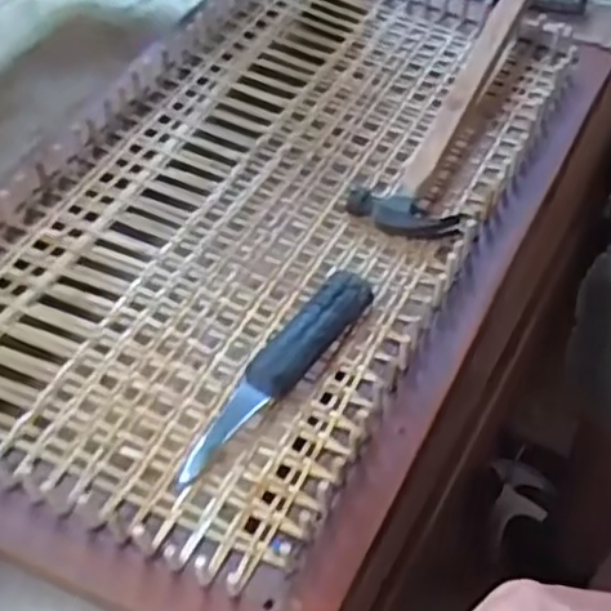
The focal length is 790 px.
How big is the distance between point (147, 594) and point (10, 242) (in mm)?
226

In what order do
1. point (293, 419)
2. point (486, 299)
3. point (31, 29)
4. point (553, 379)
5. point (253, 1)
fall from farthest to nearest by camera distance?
point (553, 379)
point (31, 29)
point (253, 1)
point (486, 299)
point (293, 419)

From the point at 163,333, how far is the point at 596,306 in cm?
35.8

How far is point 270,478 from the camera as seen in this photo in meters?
0.386

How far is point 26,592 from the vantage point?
15.69 inches

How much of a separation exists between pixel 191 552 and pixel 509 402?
0.724 metres

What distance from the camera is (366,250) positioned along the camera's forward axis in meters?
0.474

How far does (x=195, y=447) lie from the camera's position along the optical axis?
395 mm

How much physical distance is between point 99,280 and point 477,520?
62.6 cm

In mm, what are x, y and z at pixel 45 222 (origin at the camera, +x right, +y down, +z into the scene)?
(-146, -47, 487)

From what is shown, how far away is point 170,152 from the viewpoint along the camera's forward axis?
523 mm

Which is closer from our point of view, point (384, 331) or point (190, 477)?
point (190, 477)

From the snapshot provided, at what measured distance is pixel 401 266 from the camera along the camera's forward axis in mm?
465

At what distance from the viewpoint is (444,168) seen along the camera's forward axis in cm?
51.8

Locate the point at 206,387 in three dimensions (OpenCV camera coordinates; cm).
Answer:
(-4.9, 4.3, 41.8)

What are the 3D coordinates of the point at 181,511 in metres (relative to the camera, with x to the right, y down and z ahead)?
(-0.057, 0.097, 0.377)

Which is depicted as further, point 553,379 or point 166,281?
point 553,379

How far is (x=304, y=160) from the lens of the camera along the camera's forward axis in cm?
51.9

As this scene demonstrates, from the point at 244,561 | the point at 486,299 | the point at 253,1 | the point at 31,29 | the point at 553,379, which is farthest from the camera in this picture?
the point at 553,379

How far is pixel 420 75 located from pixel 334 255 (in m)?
0.183

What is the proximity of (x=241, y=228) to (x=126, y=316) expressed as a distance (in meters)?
0.087

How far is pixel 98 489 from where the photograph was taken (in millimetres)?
385

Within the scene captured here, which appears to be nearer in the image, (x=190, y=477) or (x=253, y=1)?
(x=190, y=477)
